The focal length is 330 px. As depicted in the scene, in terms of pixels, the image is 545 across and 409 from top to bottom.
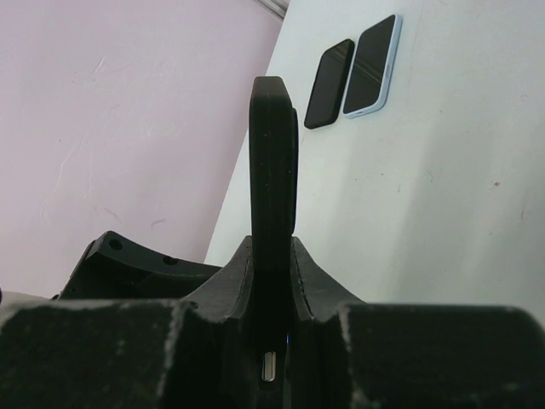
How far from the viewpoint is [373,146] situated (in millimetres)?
443

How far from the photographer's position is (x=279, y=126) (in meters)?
0.088

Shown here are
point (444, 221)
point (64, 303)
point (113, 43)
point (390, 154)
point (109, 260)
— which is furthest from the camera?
point (113, 43)

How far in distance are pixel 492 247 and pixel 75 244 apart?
72.0 centimetres

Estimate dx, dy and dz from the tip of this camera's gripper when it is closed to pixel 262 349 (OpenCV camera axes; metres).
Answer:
(-0.003, 0.029, -0.042)

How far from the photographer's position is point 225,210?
766 mm

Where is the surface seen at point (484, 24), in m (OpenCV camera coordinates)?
(0.228, -0.200, 0.362)

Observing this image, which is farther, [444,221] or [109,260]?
[444,221]

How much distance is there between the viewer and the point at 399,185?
1.279 feet

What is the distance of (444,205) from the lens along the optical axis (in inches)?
13.29

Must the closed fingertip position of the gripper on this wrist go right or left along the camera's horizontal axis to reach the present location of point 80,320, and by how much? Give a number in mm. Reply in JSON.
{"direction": "left", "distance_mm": 19}

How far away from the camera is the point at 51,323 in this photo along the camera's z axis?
0.034 m

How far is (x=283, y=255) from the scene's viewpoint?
100 millimetres

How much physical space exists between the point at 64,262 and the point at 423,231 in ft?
2.221

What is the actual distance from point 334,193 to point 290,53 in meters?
0.405

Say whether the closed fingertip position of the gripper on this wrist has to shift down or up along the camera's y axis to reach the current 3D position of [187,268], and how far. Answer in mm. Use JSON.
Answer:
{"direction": "down", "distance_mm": 20}

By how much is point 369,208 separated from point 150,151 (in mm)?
521

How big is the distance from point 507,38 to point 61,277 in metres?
0.815

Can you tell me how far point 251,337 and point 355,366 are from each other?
6.6cm

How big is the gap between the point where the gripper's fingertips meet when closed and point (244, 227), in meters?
0.519

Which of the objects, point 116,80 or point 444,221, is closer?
point 444,221

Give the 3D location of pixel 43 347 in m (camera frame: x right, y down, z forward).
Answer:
(-0.023, 0.014, 0.032)

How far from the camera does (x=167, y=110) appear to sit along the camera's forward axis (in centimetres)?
74.3

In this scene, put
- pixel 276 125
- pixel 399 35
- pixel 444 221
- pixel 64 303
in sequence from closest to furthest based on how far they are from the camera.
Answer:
pixel 64 303 → pixel 276 125 → pixel 444 221 → pixel 399 35

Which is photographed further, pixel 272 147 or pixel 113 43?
pixel 113 43

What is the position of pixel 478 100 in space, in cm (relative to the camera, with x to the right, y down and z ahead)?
(20.9, -10.9, 34.1)

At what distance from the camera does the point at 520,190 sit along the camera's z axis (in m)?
0.285
